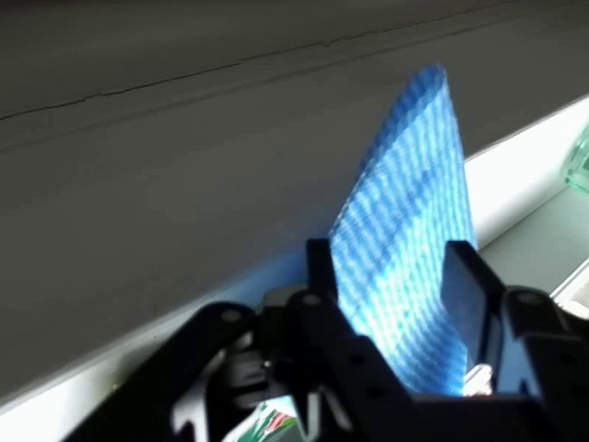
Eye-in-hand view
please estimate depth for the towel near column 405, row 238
It's roughly 23.2 cm from the lens.
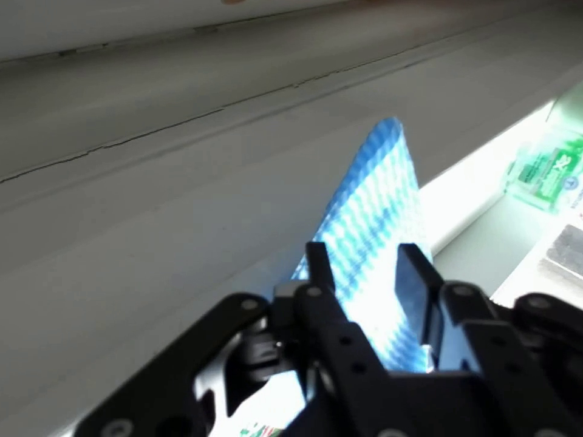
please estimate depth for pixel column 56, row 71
It's roughly 31.4 cm from the lens.
